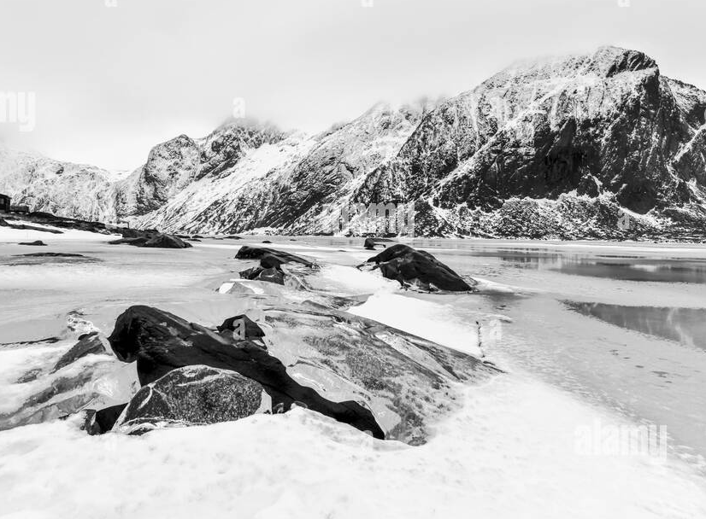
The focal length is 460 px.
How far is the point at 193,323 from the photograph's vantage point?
8803mm

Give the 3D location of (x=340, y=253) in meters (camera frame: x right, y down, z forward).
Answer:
(-1.39, -0.66, 56.59)

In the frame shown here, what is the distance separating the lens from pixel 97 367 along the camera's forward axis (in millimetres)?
7434

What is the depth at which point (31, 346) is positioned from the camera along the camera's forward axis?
8.36 metres

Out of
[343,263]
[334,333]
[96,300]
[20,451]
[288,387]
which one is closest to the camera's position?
[20,451]

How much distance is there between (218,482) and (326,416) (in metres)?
2.27

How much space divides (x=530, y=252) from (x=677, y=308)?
55176 mm

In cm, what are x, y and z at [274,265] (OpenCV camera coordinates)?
(-421, 32, 2511)

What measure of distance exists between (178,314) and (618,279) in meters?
30.4

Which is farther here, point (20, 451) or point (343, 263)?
point (343, 263)

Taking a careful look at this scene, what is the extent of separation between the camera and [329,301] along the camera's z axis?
704 inches

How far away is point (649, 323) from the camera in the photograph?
1580 cm

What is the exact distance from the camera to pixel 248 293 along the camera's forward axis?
15.8m

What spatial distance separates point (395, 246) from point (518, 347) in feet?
61.9

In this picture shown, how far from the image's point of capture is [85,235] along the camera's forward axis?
6642 centimetres

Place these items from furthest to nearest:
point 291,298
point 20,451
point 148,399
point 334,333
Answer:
1. point 291,298
2. point 334,333
3. point 148,399
4. point 20,451

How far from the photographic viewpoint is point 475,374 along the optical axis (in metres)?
9.61

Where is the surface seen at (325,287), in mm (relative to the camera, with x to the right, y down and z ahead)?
(-1304, 1375, 22438)

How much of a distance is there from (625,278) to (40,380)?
34550 millimetres

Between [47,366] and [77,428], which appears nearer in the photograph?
[77,428]

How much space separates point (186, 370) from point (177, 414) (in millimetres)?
743

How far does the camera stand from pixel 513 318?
16639mm

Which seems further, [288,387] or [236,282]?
[236,282]
